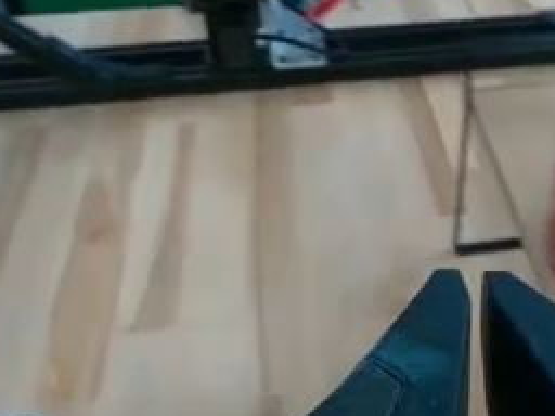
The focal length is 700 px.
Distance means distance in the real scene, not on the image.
distance from the point at (x=81, y=146) to the point at (x=430, y=70) is roughly 13.4 inches
The distance from the point at (x=384, y=202) to the point at (x=174, y=141) is 8.2 inches.
From the lens, the point at (x=423, y=414) is about 2.5 inches away.
